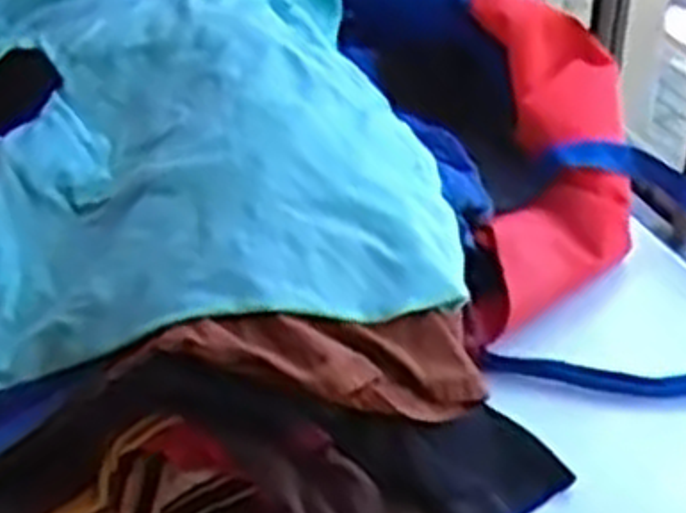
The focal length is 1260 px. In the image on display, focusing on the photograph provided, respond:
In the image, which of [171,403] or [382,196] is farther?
[382,196]

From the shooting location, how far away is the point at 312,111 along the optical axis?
806 mm

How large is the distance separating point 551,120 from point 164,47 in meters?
0.285

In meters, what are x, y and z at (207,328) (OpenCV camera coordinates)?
(-0.074, 0.039, 0.682)

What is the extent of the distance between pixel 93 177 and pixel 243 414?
0.607 ft

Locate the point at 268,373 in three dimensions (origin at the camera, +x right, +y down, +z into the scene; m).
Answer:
(-0.041, 0.063, 0.685)

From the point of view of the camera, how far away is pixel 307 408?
2.261 feet

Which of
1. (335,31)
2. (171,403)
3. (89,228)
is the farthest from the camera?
(335,31)

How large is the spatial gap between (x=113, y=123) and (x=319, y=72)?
14.2 cm

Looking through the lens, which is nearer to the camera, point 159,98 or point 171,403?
point 171,403

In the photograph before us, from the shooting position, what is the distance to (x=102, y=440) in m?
0.709

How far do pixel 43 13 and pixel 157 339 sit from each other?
34.4cm

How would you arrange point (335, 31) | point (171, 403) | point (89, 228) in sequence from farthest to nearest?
point (335, 31)
point (89, 228)
point (171, 403)

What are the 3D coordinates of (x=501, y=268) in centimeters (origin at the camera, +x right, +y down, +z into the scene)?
(10.4, 0.8, 85.0)

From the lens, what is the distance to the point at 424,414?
736mm

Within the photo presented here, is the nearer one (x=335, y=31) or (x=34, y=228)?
(x=34, y=228)

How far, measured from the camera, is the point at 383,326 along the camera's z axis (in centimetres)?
72.9

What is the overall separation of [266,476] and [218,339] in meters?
0.079

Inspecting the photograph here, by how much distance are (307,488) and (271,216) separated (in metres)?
0.159

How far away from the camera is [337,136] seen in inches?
31.38

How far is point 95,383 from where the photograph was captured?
70.9cm

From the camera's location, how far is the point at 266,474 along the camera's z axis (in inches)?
27.04

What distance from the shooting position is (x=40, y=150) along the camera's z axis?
816 millimetres
